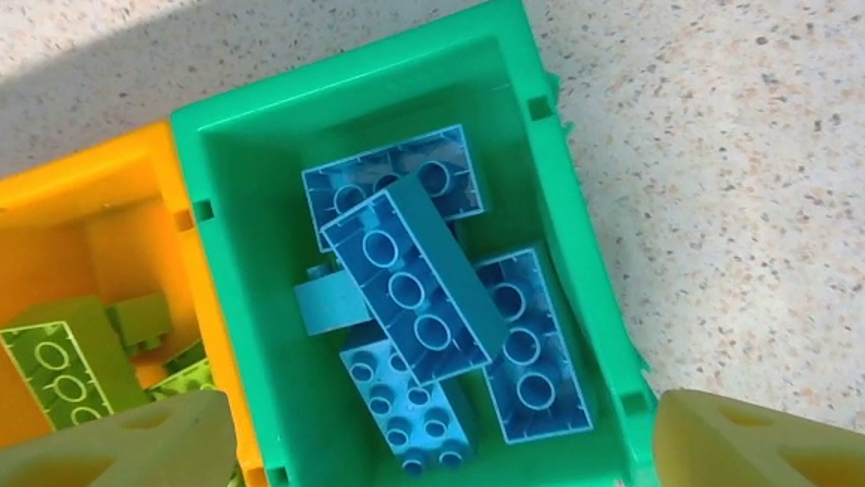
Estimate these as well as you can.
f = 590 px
(1) How far is the green bin at (245, 242) displaced sideways from the gripper fingers? [centimeters]
Solution: 6.5 centimetres left
(2) gripper pushed 20 centimetres where it points... still short of the green bin at (245, 242)?
Solution: no
